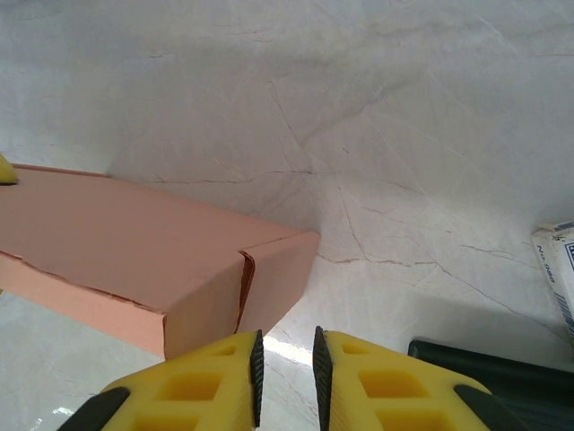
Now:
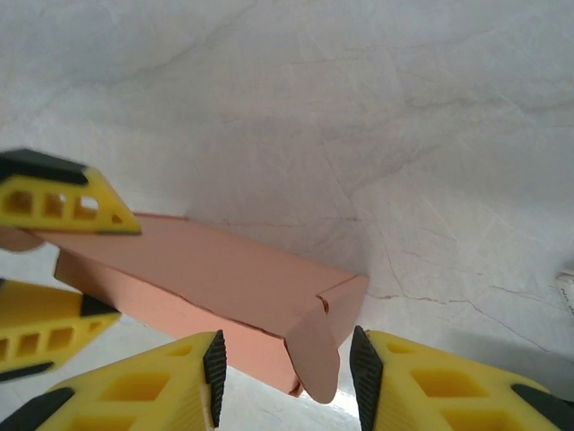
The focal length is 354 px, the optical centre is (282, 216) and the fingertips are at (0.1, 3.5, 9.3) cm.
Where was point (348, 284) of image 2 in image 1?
[290, 240]
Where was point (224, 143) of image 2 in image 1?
[154, 83]
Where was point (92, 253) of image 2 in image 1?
out of view
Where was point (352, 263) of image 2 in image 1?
[305, 223]
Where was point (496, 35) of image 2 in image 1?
out of view
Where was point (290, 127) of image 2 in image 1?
[231, 61]
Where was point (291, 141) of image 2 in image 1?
[233, 79]
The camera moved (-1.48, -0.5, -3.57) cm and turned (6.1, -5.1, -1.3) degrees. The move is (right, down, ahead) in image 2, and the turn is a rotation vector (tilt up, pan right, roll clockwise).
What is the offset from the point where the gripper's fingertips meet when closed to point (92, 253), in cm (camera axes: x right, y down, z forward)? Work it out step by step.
Same point in image 1: out of view, so can't triangulate
Estimated depth ≈ 14.6 cm
Right of the camera = (x - centre x) × depth / focal length = (92 - 282) × 14.6 / 354 = -7.8 cm
Down from the camera = (y - centre y) × depth / focal length = (253 - 216) × 14.6 / 354 = 1.5 cm
Offset = (right, down, depth) - fingertips = (-7.8, 1.5, 14.6) - (0.1, 3.5, 9.3) = (-7.9, -2.0, 5.3) cm
Between the fingers? no
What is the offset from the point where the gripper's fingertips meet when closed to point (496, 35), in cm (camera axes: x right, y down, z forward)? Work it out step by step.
Same point in image 1: out of view, so can't triangulate
Estimated depth ≈ 21.2 cm
Right of the camera ≈ 13.0 cm
Down from the camera ≈ -11.0 cm
Offset = (right, down, depth) - fingertips = (13.0, -11.0, 21.2) - (0.1, 3.5, 9.3) = (12.9, -14.5, 11.9) cm
Between the fingers? no
